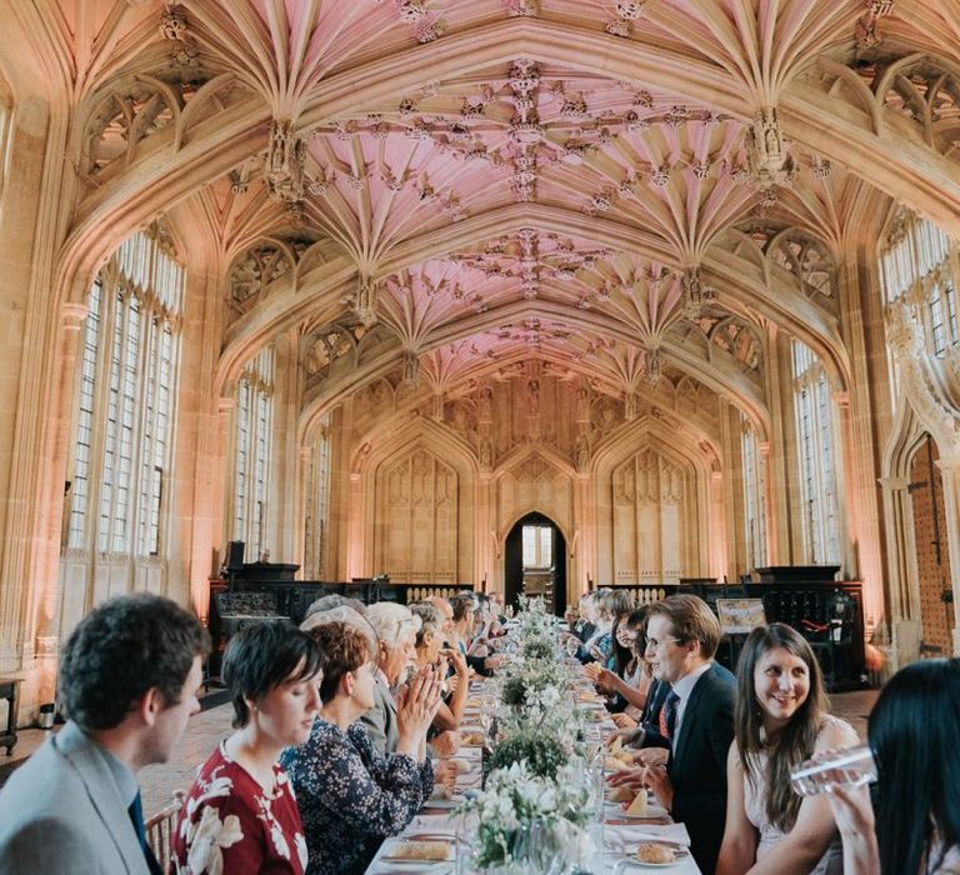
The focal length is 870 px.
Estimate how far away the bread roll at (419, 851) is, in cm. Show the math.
Edge pixels: (389, 853), (450, 853)
Real size ~ 18.2 cm
Apparent size = 450 - 389 = 61 px
Depth = focal length * real size / apparent size = 870 * 18.2 / 61 = 259.6 cm
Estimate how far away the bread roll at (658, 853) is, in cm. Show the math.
Edge pixels: (636, 853), (675, 853)
Real size ~ 11.5 cm
Apparent size = 675 - 636 = 39 px
Depth = focal length * real size / apparent size = 870 * 11.5 / 39 = 256.5 cm
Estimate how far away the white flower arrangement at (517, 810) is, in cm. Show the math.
Edge pixels: (457, 811), (594, 811)
Real size ~ 28.8 cm
Apparent size = 594 - 457 = 137 px
Depth = focal length * real size / apparent size = 870 * 28.8 / 137 = 182.9 cm
